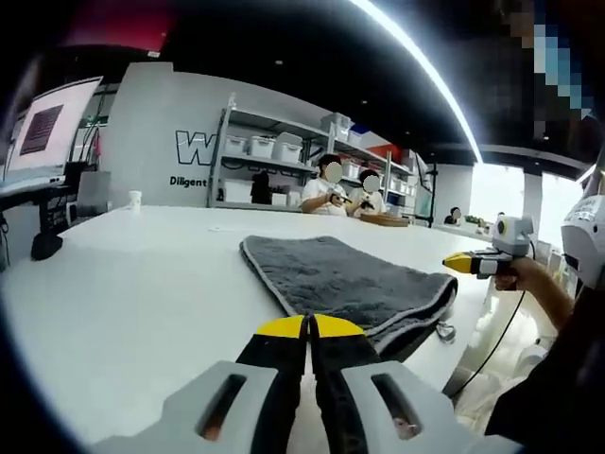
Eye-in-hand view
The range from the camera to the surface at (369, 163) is fourteen feet.
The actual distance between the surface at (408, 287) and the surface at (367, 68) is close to eleven feet.
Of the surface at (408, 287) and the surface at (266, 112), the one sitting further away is the surface at (266, 112).
